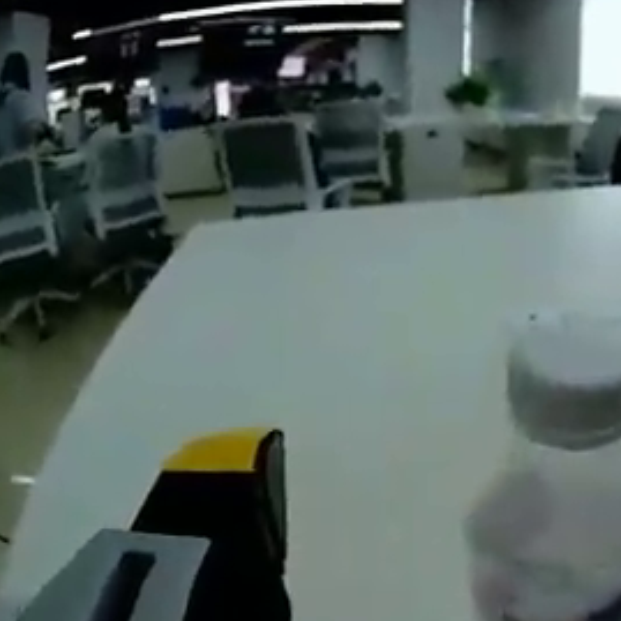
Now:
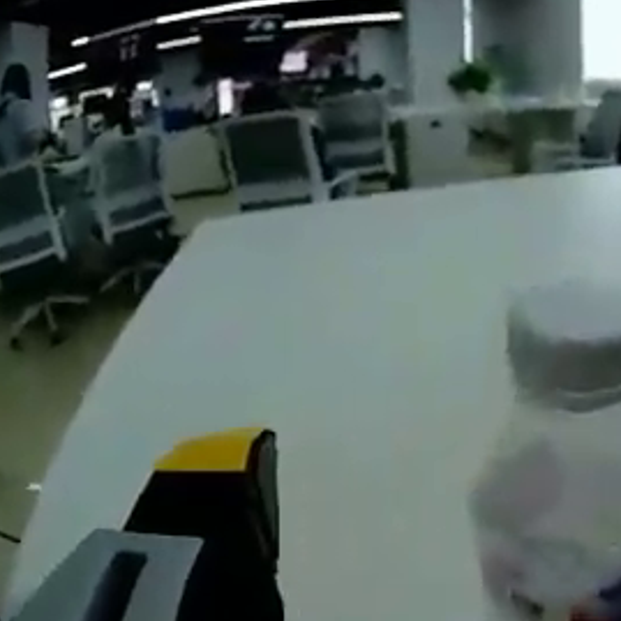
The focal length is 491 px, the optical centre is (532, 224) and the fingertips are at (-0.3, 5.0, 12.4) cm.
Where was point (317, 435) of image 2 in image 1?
[317, 441]
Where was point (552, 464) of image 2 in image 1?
[543, 490]
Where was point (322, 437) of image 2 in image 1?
[322, 444]
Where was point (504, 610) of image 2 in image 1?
out of view
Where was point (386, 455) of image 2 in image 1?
[379, 468]
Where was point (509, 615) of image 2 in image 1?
out of view
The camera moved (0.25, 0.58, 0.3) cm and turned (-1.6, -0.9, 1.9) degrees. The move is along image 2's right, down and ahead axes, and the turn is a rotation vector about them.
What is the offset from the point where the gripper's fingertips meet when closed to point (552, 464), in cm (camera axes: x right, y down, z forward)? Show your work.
In image 1: (543, 490)
Lens distortion: too large to triangulate
Estimated depth: about 10.6 cm
Right of the camera: about 0.5 cm
Down from the camera: about 5.7 cm
From the fingertips = (right, down, depth) - fingertips = (0.5, 5.7, 10.6) - (-0.3, 5.0, 12.4) = (0.8, 0.7, -1.8) cm
Between the fingers? yes
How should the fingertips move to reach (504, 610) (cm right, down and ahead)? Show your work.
In image 1: out of view, so can't triangulate
Estimated depth: about 13.2 cm
Right of the camera: about -1.0 cm
Down from the camera: about 13.5 cm
From the fingertips = (right, down, depth) - fingertips = (-1.0, 13.5, 13.2) - (-0.3, 5.0, 12.4) = (-0.7, 8.5, 0.8) cm
Between the fingers? no
